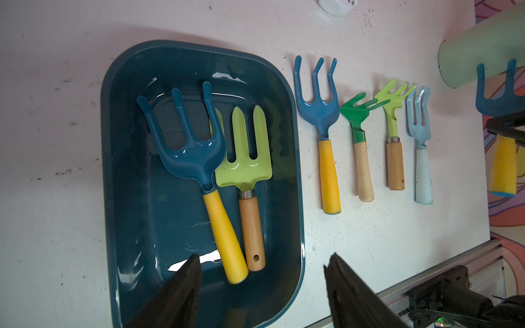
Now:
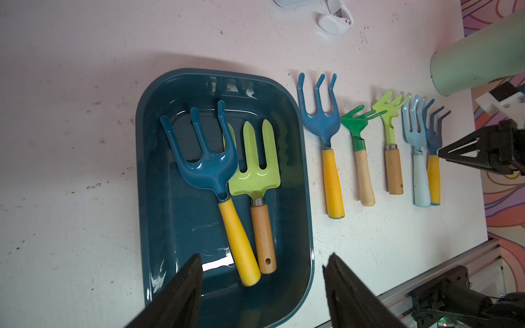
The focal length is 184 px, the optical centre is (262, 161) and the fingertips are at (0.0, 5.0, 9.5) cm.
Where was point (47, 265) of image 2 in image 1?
[11, 258]
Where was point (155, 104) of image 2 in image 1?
[130, 82]
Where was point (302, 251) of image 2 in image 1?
[293, 247]
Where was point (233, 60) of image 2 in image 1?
[222, 39]
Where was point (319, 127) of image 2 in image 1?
[316, 116]
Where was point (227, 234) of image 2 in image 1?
[212, 228]
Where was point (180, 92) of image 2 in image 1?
[160, 69]
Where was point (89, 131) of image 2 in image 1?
[58, 111]
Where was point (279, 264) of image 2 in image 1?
[268, 261]
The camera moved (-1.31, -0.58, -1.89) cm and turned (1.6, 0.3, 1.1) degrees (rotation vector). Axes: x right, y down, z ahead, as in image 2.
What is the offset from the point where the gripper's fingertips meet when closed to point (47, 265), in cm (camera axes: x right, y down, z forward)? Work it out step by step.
Match in image 1: (11, 258)
Lens distortion: small
With the camera's turn undone = (11, 258) rotated by (-1.6, -0.3, -1.1) degrees = (6, 270)
Disparity in x = 6 − 47 = -41 px
Pixels from centre = 6 − 262 = -256 px
Depth = (focal length × move right − pixels from centre × move ahead) / disparity = (184 × (-1.31) − (-256) × (-1.89)) / (-41) = (-241.04 − 483.84) / (-41) = -724.88 / (-41) = 17.7 cm
Right of the camera ≈ -20.8 cm
Down from the camera ≈ 9.5 cm
Offset = (right, down, depth) − fingertips = (-20.8, 9.5, 17.7) − (0.0, 5.0, 9.5) = (-20.8, 4.5, 8.2) cm
Is that point where the fingertips would close? no
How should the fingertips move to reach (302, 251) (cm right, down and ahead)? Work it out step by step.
Match in image 1: (293, 247)
Lens distortion: small
With the camera's turn undone = (293, 247) rotated by (-1.6, -0.3, -1.1) degrees = (294, 253)
Disparity in x = 294 − 302 = -8 px, too small to triangulate
Depth ≈ 21.5 cm
Right of the camera ≈ 4.7 cm
Down from the camera ≈ 9.8 cm
Offset = (right, down, depth) − fingertips = (4.7, 9.8, 21.5) − (0.0, 5.0, 9.5) = (4.7, 4.8, 12.0) cm
Is that point where the fingertips would close? no
